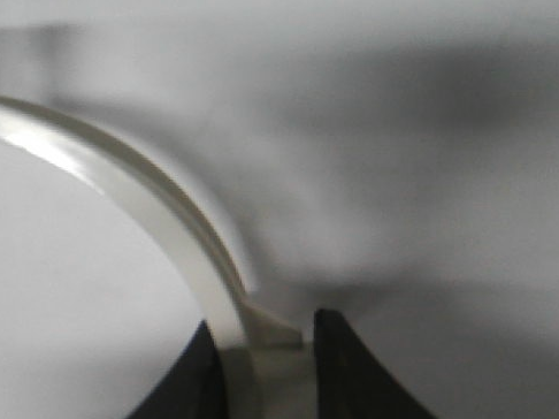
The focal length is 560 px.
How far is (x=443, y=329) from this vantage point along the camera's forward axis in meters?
0.131

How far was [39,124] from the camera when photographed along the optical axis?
9.4 cm

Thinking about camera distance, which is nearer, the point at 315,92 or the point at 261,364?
the point at 261,364

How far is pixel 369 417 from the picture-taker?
0.244ft

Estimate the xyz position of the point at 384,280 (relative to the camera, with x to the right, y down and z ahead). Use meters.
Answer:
(0.024, 0.016, 0.130)

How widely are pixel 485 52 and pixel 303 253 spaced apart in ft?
0.193

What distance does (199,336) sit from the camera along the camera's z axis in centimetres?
10.1

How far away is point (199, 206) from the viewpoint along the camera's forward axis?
0.129 metres

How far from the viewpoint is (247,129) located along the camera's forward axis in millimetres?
127

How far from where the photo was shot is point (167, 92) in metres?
0.127

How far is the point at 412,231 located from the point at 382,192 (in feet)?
0.037

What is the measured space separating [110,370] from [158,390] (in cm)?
5.9

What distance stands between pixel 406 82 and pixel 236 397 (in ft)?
0.252

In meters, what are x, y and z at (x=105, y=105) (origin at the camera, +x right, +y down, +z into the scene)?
(-0.039, -0.024, 0.128)

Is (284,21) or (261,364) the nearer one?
(261,364)

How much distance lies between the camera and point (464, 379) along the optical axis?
0.132 m

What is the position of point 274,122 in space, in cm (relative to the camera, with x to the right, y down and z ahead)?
(-0.1, -1.9, 12.7)

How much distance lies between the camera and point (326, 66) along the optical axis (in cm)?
12.4

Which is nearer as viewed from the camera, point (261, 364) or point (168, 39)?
point (261, 364)

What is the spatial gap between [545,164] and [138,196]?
0.087 metres

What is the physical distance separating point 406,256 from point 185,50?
0.068m
